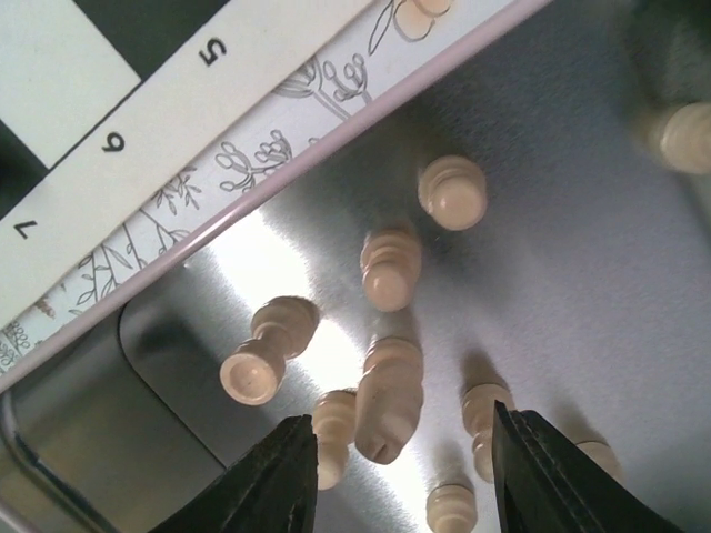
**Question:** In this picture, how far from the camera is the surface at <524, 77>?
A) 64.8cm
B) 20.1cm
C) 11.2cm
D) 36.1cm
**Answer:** C)

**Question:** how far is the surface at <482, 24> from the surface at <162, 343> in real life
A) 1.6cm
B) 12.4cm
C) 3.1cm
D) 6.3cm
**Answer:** B)

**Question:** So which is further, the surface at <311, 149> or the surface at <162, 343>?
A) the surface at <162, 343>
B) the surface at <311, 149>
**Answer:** A)

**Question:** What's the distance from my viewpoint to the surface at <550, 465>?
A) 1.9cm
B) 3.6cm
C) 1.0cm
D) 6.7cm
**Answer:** D)

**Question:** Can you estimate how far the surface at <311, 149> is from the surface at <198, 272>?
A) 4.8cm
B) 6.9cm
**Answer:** A)

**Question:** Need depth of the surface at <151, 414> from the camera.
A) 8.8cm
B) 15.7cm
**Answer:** B)

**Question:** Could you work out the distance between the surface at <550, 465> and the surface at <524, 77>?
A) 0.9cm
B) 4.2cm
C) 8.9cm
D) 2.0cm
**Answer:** C)

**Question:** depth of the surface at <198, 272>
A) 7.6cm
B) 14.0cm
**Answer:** B)

